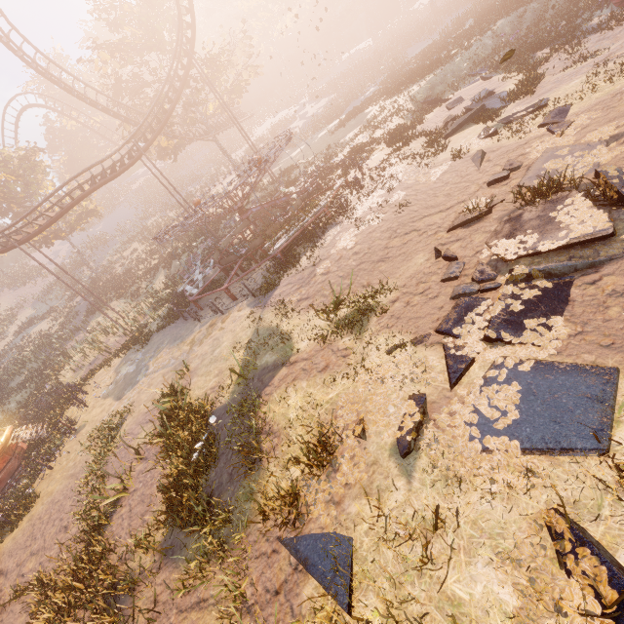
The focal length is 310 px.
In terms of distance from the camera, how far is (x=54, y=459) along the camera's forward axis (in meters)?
13.4

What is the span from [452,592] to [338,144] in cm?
2865

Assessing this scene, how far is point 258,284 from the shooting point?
13.9 metres

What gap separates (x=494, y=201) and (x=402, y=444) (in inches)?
295

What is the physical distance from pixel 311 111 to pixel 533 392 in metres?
54.8

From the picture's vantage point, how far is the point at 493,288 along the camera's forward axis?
6.65 meters

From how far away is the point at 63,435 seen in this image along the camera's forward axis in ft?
51.8

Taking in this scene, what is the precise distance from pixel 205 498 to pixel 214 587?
1.53 metres

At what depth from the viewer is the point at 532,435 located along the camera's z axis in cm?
441

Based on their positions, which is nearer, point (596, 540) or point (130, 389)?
point (596, 540)

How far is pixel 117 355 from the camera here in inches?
797

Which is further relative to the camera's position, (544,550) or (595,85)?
(595,85)

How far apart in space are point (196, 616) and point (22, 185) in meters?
44.7

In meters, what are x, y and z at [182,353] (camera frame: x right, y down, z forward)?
(-5.96, 1.91, 14.38)

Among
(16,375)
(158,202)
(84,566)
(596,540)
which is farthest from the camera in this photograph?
(158,202)

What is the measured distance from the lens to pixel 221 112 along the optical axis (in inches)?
1394

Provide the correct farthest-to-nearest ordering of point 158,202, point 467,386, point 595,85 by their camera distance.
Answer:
1. point 158,202
2. point 595,85
3. point 467,386

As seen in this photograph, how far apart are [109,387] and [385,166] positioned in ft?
61.5

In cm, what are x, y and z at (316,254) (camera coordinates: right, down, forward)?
(18, -236, 1292)

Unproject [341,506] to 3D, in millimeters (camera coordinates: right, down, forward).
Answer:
(479, 3132, 5023)

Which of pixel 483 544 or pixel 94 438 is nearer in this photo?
pixel 483 544

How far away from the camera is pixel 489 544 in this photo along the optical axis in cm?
368

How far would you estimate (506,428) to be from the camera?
4.66 metres
